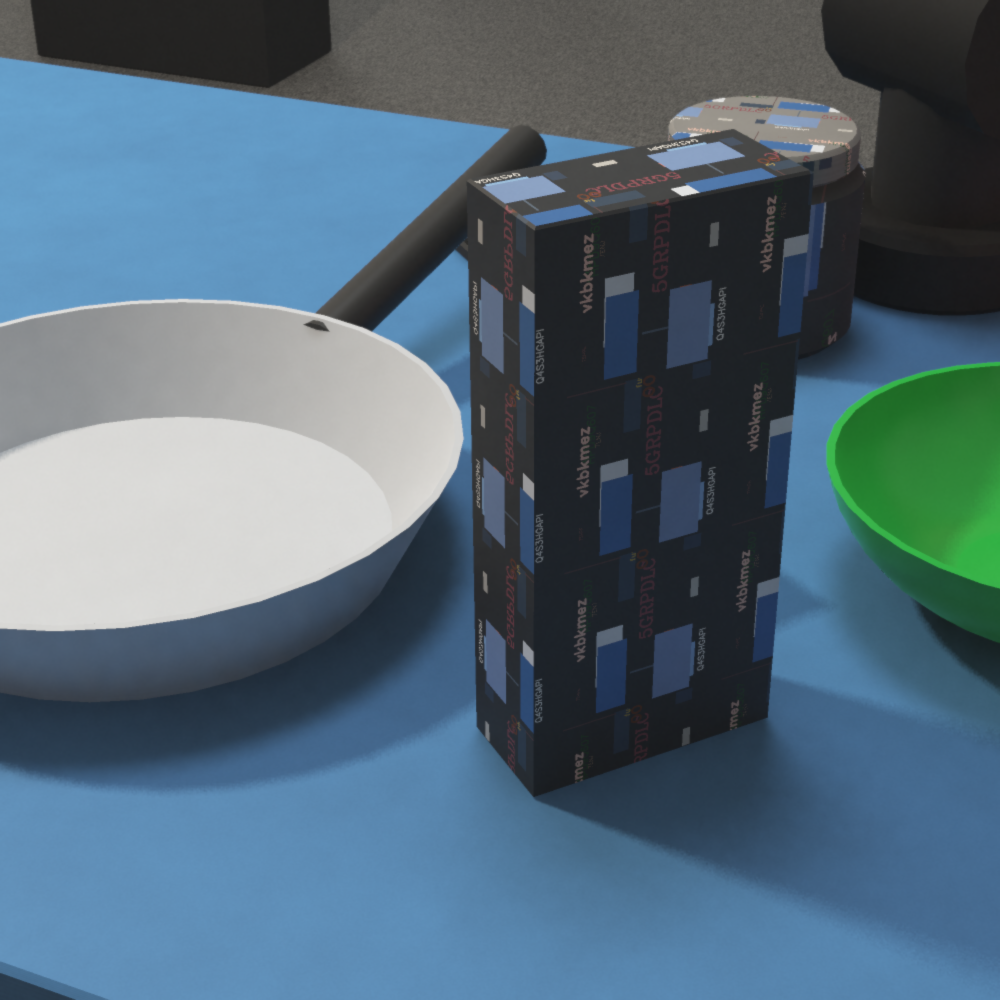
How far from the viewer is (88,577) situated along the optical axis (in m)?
0.652

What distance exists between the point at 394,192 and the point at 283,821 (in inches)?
20.06

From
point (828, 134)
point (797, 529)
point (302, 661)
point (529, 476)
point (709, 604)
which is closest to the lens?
point (529, 476)

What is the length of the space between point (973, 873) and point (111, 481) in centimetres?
36.1

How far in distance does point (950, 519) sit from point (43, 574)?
1.089 ft

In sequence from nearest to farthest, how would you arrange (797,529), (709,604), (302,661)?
(709,604), (302,661), (797,529)

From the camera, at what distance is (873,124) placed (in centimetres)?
308.4

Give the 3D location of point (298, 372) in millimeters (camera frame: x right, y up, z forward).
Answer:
(-82, 52, 743)

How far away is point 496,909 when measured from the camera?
51.1cm

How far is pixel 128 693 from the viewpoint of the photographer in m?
0.591

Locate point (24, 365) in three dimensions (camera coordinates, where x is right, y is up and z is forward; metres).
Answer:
(-0.193, 0.055, 0.739)

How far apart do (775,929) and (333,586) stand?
0.588ft

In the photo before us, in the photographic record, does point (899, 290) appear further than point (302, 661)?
Yes

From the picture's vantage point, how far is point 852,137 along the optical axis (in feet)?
2.534

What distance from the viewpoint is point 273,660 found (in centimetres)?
60.7

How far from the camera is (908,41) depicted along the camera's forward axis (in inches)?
31.41

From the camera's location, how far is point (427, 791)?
55.5 centimetres

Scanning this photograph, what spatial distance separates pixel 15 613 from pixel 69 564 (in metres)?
0.034

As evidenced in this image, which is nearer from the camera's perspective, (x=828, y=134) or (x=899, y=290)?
(x=828, y=134)

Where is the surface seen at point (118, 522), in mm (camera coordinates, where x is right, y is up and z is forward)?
(-143, -8, 684)

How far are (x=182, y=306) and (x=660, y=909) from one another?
1.176 feet

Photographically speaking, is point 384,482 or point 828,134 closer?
point 384,482

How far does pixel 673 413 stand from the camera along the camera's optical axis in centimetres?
50.6
